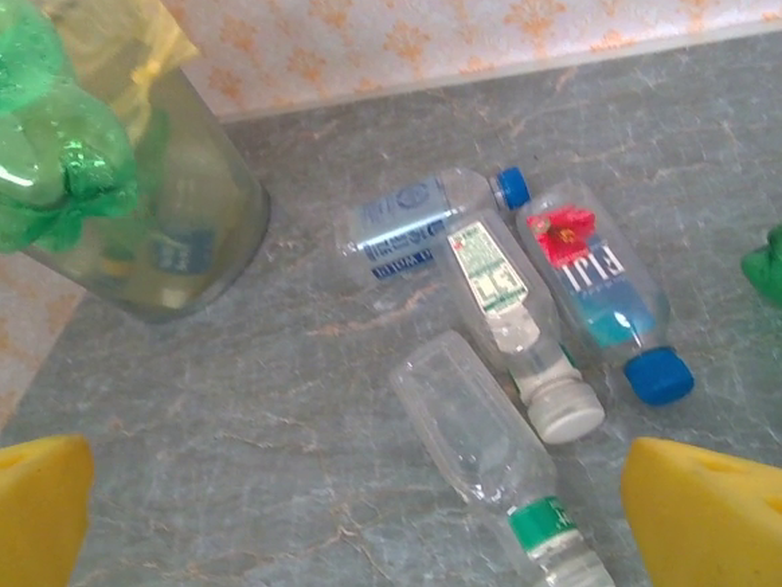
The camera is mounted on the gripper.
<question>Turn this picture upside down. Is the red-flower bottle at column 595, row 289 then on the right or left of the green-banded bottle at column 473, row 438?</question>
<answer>Left.</answer>
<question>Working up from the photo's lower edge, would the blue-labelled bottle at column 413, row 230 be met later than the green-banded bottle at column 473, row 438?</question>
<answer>Yes.</answer>
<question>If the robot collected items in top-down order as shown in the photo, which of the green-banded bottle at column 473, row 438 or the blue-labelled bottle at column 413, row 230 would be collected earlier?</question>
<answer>The blue-labelled bottle.</answer>
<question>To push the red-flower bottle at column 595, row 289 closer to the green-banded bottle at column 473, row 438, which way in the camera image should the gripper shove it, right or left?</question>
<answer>Left.</answer>
